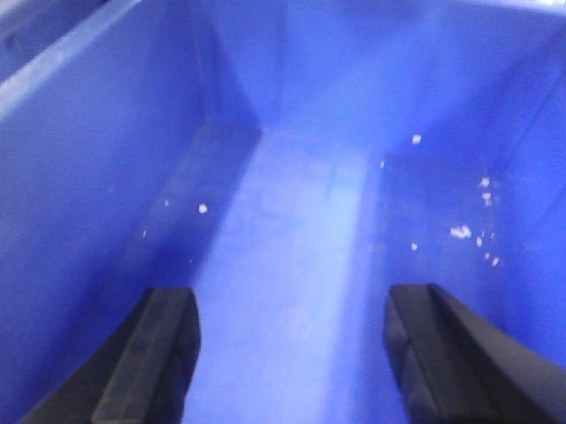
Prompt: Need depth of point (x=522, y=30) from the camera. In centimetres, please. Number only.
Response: 35.9

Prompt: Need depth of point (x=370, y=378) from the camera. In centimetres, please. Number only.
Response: 30.5

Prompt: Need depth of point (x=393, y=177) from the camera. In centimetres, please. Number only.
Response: 44.0

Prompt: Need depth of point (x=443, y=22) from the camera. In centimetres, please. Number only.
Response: 36.8

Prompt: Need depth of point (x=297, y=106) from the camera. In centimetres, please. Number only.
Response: 45.2

